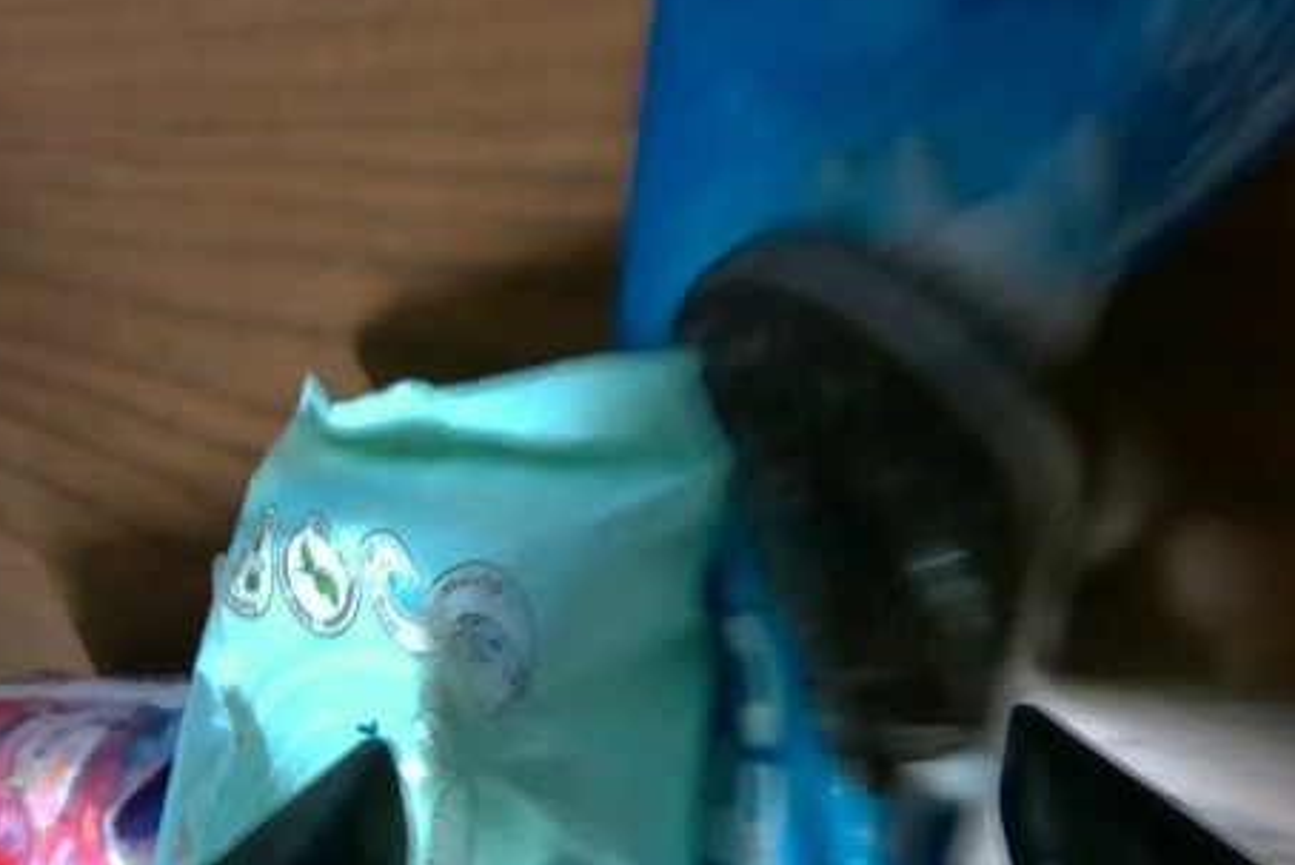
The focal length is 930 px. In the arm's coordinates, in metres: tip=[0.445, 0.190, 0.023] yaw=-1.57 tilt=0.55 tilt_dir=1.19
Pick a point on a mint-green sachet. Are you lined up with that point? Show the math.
Mint-green sachet: at (460, 615)
Spot straight below the gripper: (674, 804)
Error right in the image ≈ -0.019 m
Error up in the image ≈ 0.020 m
Image right, in the arm's axes = (cos(yaw), sin(yaw)) = (cos(-1.57), sin(-1.57)) = (0.001, -1.000)
Image up, in the arm's axes = (-sin(yaw), cos(yaw)) = (1.000, 0.001)
Move = error right × image right + error up × image up = -0.019 × (0.001, -1.000) + 0.020 × (1.000, 0.001) = (0.020, 0.019) m
New position = tip + move = (0.445, 0.190) + (0.020, 0.019) = (0.465, 0.209) m
Length of the move = √(0.020² + 0.019²) = 0.028 m
Lined up (within 0.02 m)? 0.028 ≥ 0.02, so no
